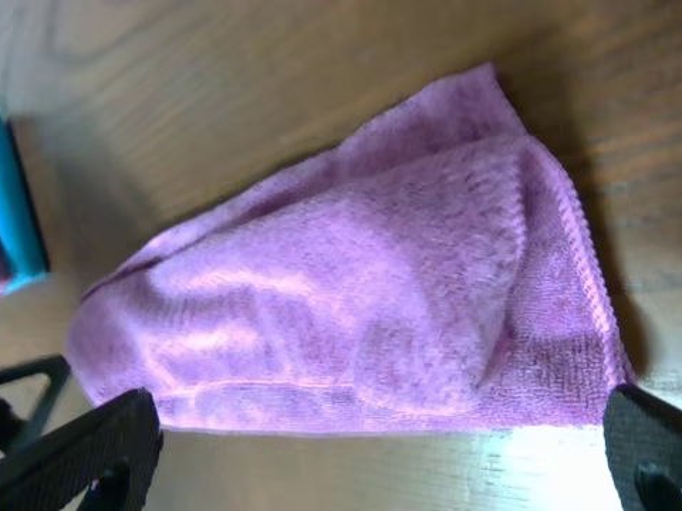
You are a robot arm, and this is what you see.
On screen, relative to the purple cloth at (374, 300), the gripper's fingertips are lower.
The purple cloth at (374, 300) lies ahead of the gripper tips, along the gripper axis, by 2in.
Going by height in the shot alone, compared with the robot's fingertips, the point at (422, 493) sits lower.
